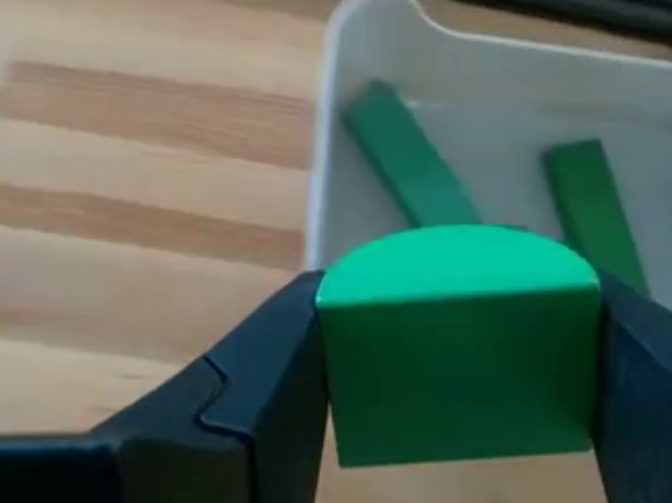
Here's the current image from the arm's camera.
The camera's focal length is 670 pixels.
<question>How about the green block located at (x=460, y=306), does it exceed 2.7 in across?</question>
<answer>No.</answer>
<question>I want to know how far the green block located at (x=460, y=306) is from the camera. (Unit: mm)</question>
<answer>Close to 86 mm.</answer>
